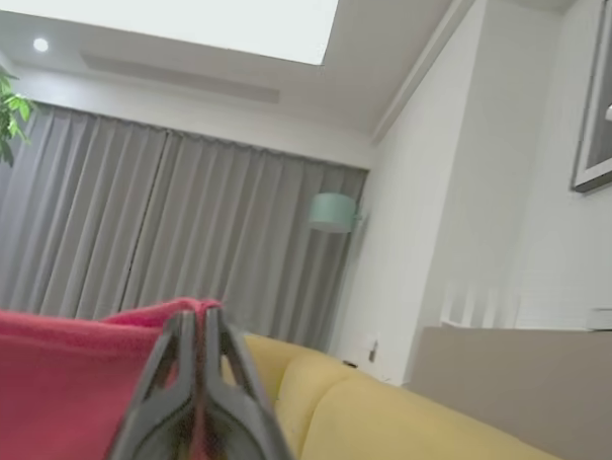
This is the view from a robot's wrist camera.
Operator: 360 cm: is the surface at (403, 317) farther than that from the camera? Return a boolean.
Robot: false
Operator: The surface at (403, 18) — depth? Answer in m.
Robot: 2.661 m
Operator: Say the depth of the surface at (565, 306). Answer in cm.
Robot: 148.5 cm
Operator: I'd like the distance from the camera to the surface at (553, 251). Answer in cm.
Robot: 163.8 cm
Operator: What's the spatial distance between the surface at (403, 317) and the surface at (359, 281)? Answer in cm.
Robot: 109.0 cm
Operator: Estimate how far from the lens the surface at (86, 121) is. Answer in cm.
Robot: 385.8 cm
